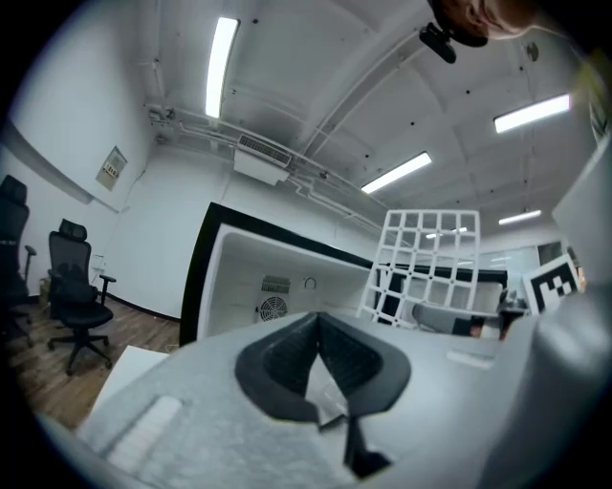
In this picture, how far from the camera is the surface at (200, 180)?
Roughly 7.4 ft
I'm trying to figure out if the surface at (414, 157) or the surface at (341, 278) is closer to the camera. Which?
The surface at (341, 278)
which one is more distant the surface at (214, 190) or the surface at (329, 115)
The surface at (214, 190)
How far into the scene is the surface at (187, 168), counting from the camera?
Roughly 7.0 ft
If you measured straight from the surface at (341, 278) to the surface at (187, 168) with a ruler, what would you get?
Roughly 11.0 ft
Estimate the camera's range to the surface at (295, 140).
Roughly 7.6 ft
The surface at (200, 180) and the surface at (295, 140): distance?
Roughly 6.4 ft
